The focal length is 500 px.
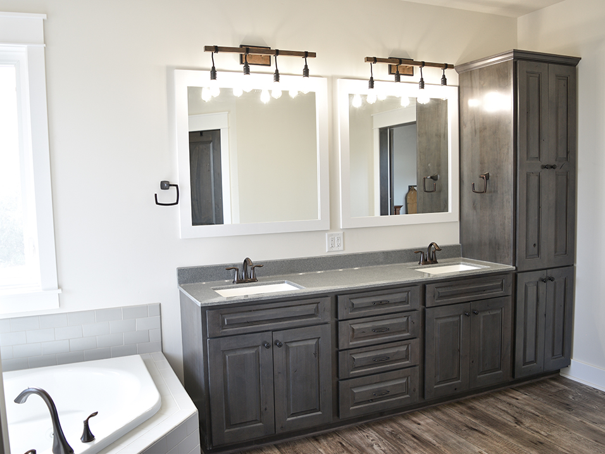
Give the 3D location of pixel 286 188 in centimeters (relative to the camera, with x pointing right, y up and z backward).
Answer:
(-10, 24, -311)

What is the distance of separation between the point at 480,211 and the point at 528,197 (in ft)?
1.14

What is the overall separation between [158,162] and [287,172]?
78 cm

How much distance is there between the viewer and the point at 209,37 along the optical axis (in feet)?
9.50

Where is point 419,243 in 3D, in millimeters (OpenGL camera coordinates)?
(839, -118, -3572)

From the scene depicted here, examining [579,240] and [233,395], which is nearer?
[233,395]

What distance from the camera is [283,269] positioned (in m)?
3.13

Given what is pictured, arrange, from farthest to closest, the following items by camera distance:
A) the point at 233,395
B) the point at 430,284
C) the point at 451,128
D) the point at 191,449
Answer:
the point at 451,128 → the point at 430,284 → the point at 233,395 → the point at 191,449

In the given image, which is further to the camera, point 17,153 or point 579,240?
point 579,240

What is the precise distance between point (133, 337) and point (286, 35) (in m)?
2.01

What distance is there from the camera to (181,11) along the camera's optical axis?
9.26 ft

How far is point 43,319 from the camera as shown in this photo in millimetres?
2606

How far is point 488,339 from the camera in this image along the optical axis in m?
3.18

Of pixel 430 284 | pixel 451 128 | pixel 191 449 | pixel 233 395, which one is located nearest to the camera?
pixel 191 449

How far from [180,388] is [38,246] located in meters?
1.06

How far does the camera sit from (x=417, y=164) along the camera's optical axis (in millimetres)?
3496

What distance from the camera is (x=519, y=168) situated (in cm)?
322

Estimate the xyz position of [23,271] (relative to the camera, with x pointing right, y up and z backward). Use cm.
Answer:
(-148, -23, -265)

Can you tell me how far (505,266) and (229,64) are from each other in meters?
2.17

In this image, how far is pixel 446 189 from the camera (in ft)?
11.9

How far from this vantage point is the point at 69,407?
238 centimetres

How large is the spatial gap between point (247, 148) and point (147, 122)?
0.58m

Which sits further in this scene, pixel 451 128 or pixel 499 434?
pixel 451 128
